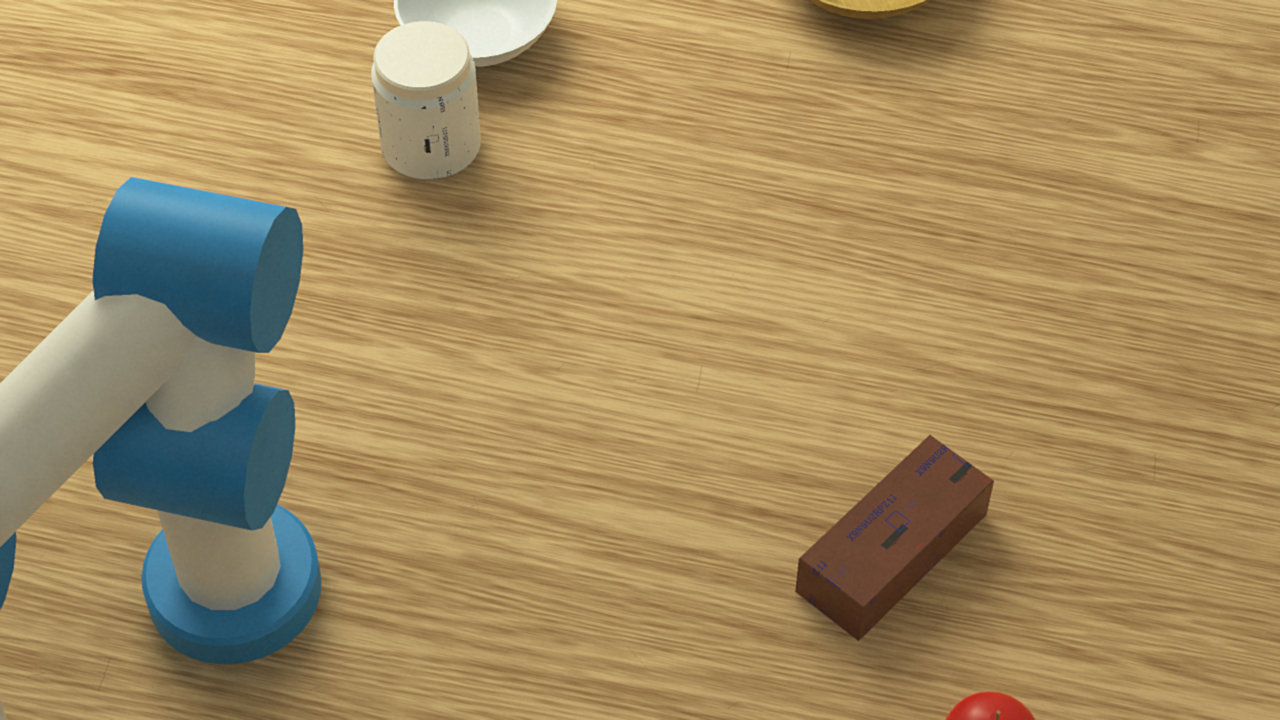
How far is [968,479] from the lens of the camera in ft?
5.631

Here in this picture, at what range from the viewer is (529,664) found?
5.500 feet

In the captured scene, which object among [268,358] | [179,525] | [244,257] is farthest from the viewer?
[268,358]

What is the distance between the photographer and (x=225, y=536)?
159.0 centimetres

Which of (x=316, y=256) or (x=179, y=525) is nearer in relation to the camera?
(x=179, y=525)

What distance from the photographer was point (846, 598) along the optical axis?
166.0 cm

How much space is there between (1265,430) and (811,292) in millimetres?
375

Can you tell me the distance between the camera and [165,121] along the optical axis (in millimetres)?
1997

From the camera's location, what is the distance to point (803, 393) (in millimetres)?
1823

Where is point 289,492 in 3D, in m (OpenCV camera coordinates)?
(-0.269, 0.102, 1.766)

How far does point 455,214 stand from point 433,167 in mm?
44

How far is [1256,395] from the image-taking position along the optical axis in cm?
182.3

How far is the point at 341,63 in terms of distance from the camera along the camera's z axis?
2.039 meters

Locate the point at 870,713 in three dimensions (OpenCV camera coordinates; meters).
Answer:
(0.165, 0.254, 1.653)

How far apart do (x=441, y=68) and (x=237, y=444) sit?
48.5 cm

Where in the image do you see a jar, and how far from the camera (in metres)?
(426, 100), 1.880 metres

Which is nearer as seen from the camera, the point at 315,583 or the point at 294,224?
the point at 294,224

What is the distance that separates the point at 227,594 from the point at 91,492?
0.186 metres
